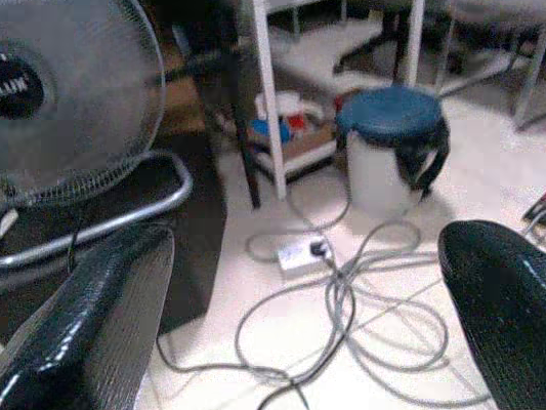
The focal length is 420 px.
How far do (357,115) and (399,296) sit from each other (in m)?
0.439

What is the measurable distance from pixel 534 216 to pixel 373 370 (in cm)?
60.3

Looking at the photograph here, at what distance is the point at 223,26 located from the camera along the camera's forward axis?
0.940 meters

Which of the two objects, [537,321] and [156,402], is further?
[156,402]

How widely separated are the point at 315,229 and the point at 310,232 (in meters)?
0.015

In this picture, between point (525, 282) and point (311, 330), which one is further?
point (311, 330)

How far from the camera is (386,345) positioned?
34.39 inches

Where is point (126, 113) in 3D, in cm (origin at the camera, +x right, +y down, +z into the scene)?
(-24.5, -15.3, 69.9)

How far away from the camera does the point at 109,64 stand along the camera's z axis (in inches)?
25.49

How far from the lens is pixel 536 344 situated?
6.7 cm

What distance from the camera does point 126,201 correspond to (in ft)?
2.631

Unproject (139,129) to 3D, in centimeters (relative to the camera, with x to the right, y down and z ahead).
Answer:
(-23.1, -13.1, 72.8)

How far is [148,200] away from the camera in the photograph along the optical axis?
31.39 inches

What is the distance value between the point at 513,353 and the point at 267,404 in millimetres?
824

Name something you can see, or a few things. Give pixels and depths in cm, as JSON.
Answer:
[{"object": "white power strip", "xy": [301, 254], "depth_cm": 104.5}]

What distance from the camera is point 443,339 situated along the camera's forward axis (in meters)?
0.870

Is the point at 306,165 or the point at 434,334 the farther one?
the point at 306,165

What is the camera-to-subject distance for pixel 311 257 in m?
1.035
